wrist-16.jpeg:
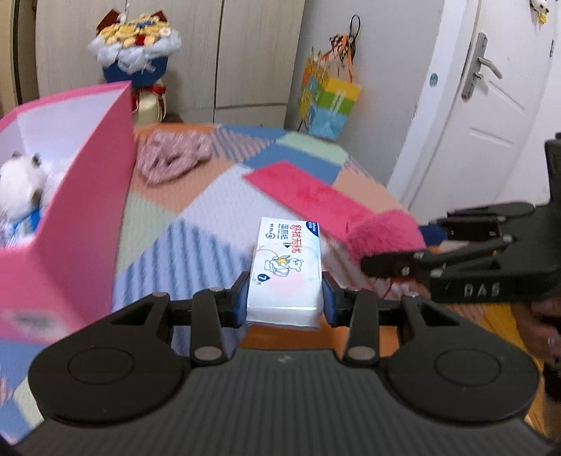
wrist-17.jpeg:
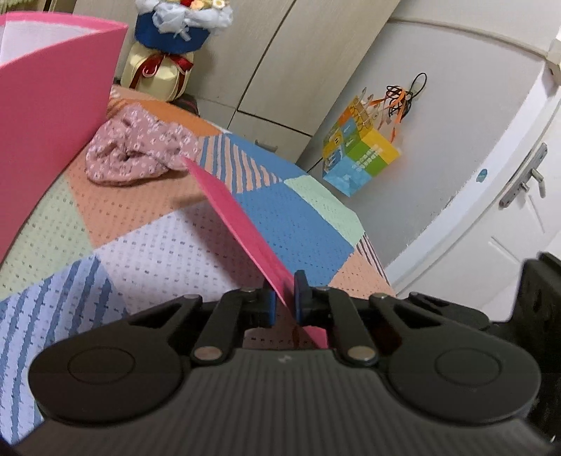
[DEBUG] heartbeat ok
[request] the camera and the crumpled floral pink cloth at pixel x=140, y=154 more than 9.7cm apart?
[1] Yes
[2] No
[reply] 1
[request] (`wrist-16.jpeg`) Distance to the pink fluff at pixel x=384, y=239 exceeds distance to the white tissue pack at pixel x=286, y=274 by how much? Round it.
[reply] 3cm
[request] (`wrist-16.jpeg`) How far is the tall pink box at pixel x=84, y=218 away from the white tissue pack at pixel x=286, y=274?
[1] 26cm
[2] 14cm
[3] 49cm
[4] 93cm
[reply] 2
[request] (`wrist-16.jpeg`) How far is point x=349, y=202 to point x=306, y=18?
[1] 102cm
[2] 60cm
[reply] 1
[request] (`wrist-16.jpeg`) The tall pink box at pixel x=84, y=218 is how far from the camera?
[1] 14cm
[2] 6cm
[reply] 1
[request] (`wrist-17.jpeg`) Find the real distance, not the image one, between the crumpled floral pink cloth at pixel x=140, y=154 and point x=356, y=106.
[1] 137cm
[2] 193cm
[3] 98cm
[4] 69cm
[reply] 4
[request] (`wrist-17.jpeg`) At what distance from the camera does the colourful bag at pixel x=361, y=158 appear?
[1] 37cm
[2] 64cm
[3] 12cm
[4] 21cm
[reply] 2
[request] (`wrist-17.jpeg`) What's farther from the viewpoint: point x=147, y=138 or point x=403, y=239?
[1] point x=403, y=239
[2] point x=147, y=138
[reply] 1
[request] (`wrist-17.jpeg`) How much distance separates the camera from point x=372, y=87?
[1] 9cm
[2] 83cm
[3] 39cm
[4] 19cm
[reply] 2
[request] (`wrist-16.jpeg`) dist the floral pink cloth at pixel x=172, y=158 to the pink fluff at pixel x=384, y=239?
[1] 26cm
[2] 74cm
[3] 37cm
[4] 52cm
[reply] 1
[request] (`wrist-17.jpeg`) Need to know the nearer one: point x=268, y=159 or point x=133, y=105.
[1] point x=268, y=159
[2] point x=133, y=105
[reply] 2
